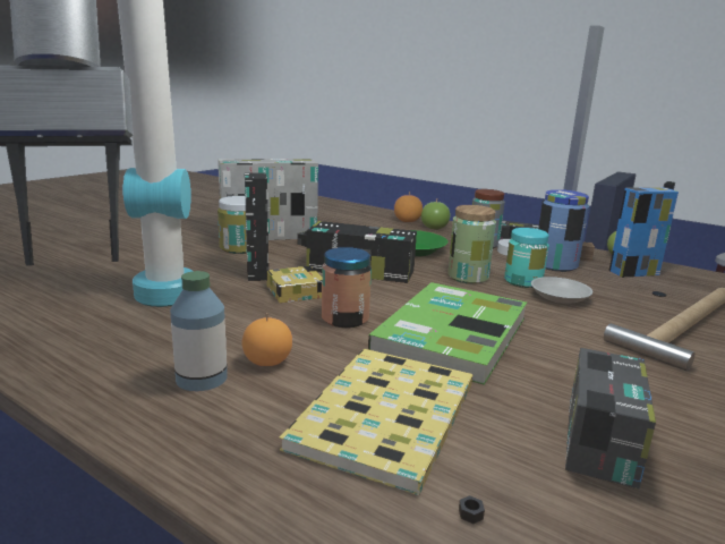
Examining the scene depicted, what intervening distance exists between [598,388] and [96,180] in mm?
1660

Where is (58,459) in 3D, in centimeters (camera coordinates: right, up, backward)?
(-84.6, -52.1, -155.6)

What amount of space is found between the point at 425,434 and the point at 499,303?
0.353m

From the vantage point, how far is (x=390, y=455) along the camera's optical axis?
1.704ft

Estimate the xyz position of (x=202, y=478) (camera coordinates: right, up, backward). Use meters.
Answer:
(-0.144, -0.185, -0.501)

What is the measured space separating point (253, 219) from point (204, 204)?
2.048 ft

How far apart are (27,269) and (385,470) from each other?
0.802 meters

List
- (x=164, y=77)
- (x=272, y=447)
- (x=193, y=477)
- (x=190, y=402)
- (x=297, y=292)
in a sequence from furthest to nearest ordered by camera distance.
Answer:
(x=297, y=292)
(x=164, y=77)
(x=190, y=402)
(x=272, y=447)
(x=193, y=477)

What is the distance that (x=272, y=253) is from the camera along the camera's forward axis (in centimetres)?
112.8

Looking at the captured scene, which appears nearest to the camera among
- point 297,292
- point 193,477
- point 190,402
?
point 193,477

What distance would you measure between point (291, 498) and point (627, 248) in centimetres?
83.7

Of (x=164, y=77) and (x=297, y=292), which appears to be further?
(x=297, y=292)

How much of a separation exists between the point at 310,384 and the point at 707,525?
40.7cm

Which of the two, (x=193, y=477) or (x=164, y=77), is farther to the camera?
(x=164, y=77)

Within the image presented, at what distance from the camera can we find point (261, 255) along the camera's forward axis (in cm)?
96.2

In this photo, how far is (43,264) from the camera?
3.317 feet

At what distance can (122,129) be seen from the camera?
1.715 ft

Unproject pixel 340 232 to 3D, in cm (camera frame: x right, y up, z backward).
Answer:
(-3.9, 7.0, -99.9)

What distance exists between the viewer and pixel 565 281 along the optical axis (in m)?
0.987

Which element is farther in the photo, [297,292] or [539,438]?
[297,292]

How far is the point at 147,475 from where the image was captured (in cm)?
50.2

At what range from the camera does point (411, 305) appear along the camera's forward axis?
0.830 metres

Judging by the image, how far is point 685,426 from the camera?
1.998 ft
